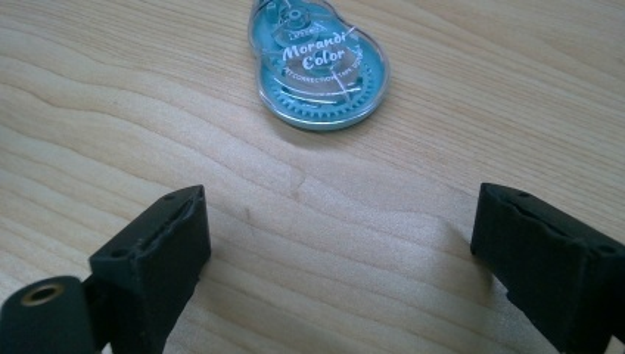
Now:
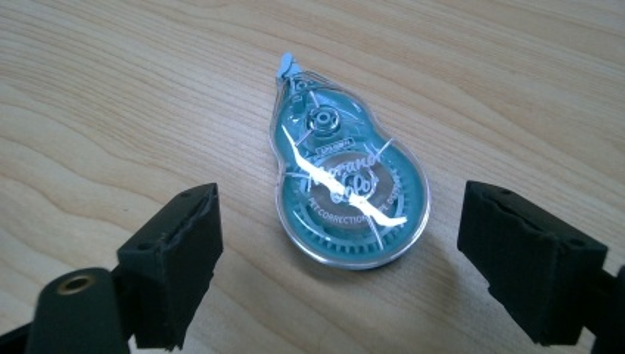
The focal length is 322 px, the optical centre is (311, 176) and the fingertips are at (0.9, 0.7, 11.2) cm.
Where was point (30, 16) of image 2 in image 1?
out of view
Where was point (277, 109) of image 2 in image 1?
[254, 15]
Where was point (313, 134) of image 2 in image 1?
[286, 24]
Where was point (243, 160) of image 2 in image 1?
[224, 61]
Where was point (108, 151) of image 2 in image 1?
[95, 59]
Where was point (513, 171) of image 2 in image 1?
[462, 61]
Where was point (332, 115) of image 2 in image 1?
[302, 12]
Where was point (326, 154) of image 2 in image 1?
[298, 37]
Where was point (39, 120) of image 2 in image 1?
[24, 37]
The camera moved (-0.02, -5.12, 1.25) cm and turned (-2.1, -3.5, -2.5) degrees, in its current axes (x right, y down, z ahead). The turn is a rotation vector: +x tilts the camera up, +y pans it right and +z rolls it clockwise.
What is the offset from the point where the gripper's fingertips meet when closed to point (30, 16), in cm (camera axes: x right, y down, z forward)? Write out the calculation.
Match in image 1: out of view, so can't triangulate
Depth by eye ~ 17.5 cm
Right of the camera ~ -15.4 cm
Down from the camera ~ -8.8 cm
From the fingertips = (right, down, depth) - fingertips = (-15.4, -8.8, 17.5) - (0.9, 0.7, 11.2) = (-16.3, -9.5, 6.3) cm
Between the fingers? no
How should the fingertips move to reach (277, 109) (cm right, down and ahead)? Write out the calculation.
Match in image 1: (254, 15)
Lens distortion: small
Without the rotation = (254, 15) rotated by (2.1, 3.5, 2.5) degrees = (281, -1)
Disparity in y = -1 - 109 = -110 px
Pixels from centre = -1 - 176 = -177 px
Depth = (focal length * move down - pixels from centre * move ahead) / disparity = (322 * (-5.12) - (-177) * 1.25) / (-110) = (-1648.64 - (-221.25)) / (-110) = -1427.39 / (-110) = 13.0 cm
Right of the camera = (x - centre x) * depth / focal length = (277 - 311) * 13.0 / 322 = -1.4 cm
Down from the camera = (y - centre y) * depth / focal length = (109 - 176) * 13.0 / 322 = -2.7 cm
From the fingertips = (right, down, depth) - fingertips = (-1.4, -2.7, 13.0) - (0.9, 0.7, 11.2) = (-2.3, -3.4, 1.8) cm
Between the fingers? no
